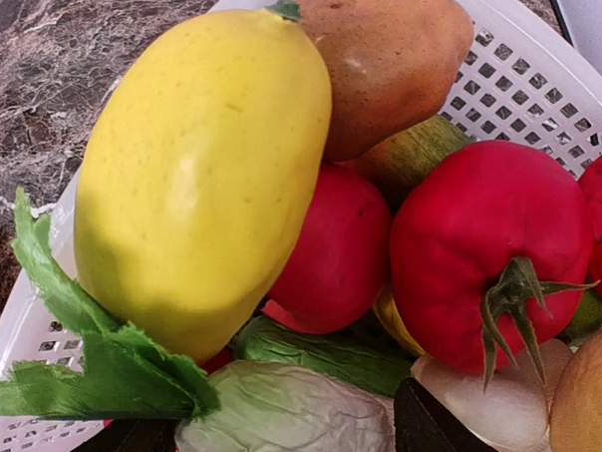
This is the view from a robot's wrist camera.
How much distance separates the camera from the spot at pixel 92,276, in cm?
roughly 6.1cm
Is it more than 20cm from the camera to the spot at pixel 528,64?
no
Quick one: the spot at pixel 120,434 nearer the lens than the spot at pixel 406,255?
yes
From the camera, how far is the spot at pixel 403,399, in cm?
roughly 8.8cm
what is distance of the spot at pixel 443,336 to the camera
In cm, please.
roughly 9.7cm
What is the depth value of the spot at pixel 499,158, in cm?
roughly 8.9cm
